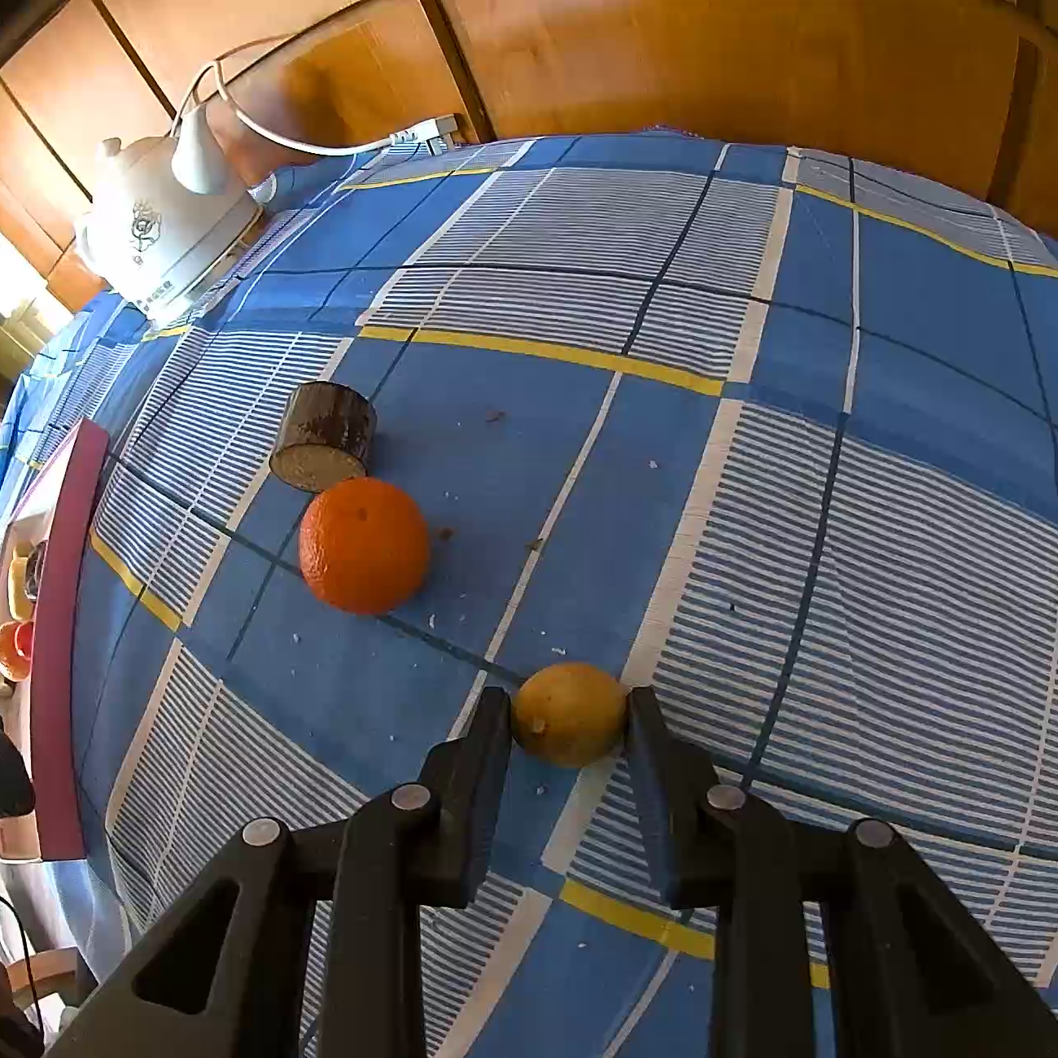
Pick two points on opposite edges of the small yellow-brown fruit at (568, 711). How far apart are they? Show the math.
Real size ≈ 2.5 cm
Endpoints: (568, 662), (568, 767)
Size in pixels = 767 - 662 = 105 px
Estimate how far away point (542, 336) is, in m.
0.174
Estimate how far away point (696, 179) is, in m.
0.197
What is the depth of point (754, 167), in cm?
19.3
